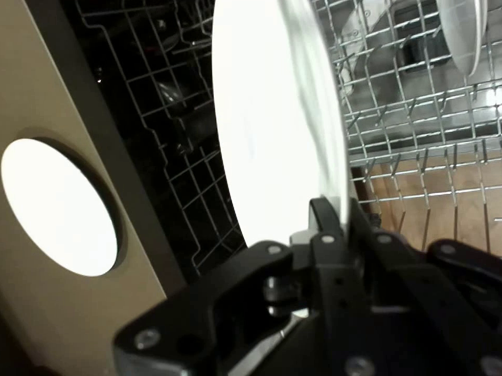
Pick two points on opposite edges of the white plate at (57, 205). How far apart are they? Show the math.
True size ≈ 19.9 cm
Edge pixels: (7, 145), (109, 270)
Size in the image = √((109 − 7)² + (270 − 145)²) = 161 px
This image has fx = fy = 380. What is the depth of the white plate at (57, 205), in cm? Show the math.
Depth = focal length × true size ÷ size in the image = 380 × 19.9 ÷ 161 = 47.0 cm
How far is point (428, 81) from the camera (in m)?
0.549
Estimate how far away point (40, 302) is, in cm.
70.5
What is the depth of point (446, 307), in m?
0.089
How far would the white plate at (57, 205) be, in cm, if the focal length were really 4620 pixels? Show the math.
Depth = focal length × true size ÷ size in the image = 4620 × 19.9 ÷ 161 = 571.0 cm
